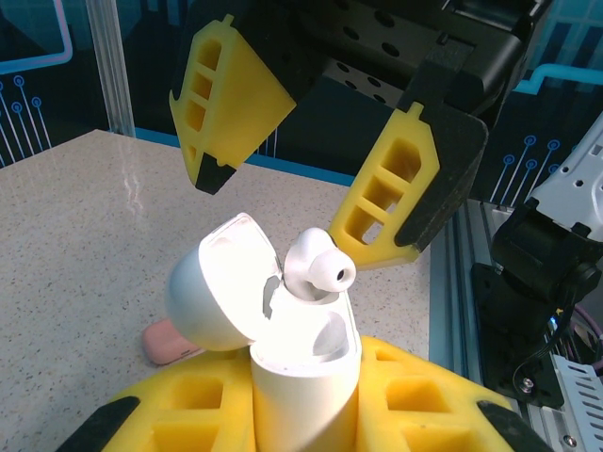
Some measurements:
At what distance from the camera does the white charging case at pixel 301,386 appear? 2.4 inches or so.
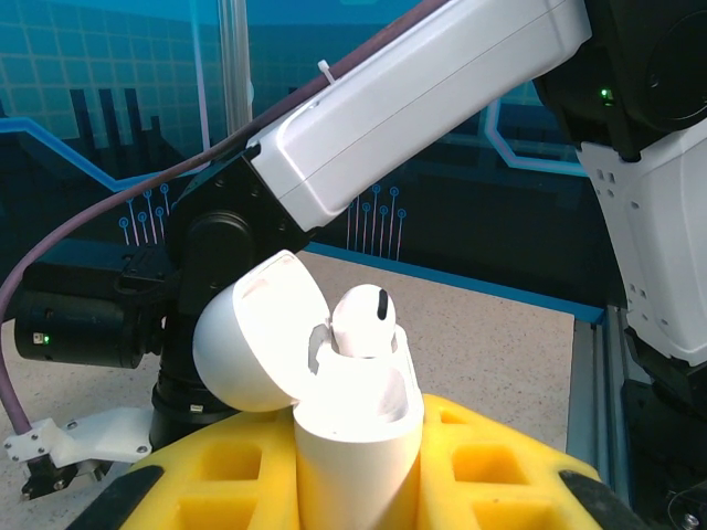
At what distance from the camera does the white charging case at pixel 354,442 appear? 2.4 inches or so.
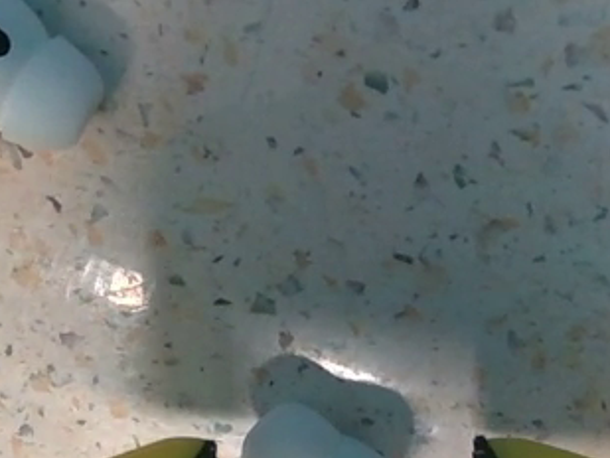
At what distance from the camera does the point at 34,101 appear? 3.2 inches or so.
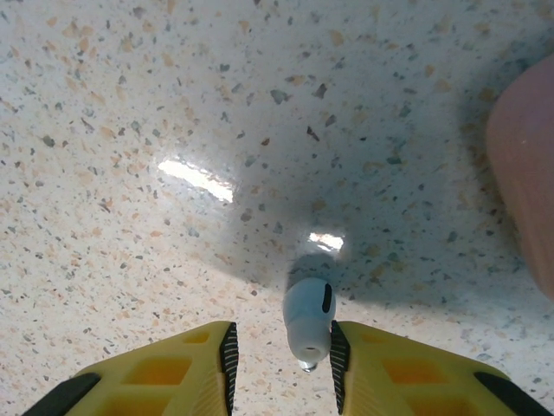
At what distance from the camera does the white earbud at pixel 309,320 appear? 3.6 inches or so.
